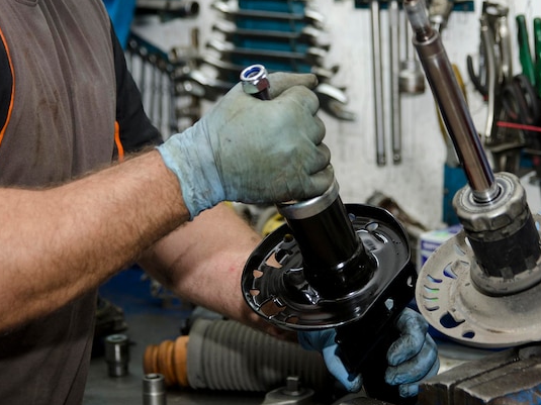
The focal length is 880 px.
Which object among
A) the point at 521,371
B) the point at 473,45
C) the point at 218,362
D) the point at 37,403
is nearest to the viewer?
the point at 521,371

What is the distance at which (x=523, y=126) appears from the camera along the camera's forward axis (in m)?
2.04

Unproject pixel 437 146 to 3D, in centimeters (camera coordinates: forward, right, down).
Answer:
(249, 47, -16)

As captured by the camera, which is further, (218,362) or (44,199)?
(218,362)

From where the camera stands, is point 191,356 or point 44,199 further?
point 191,356

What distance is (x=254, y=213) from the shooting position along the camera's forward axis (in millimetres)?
2577

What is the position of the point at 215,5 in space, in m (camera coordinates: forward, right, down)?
(2.71, -0.17, -0.61)

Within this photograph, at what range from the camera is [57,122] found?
1.18m

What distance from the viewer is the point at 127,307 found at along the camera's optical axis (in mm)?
2388

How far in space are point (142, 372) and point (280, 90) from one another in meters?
1.08

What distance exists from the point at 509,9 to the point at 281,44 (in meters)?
0.73

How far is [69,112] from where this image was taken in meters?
1.22

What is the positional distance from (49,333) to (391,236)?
0.49 meters

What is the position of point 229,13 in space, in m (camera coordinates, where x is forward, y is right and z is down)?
(2.69, -0.13, -0.58)

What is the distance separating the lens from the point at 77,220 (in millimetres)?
937

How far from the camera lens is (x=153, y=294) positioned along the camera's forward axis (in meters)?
2.39

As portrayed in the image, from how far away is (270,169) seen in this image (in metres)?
0.96

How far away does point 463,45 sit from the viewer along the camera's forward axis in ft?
7.68

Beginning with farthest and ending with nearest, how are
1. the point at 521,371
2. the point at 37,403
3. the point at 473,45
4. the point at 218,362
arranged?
the point at 473,45
the point at 218,362
the point at 37,403
the point at 521,371

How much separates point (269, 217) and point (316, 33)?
600 millimetres

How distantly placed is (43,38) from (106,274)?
40cm

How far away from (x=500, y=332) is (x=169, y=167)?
397 mm
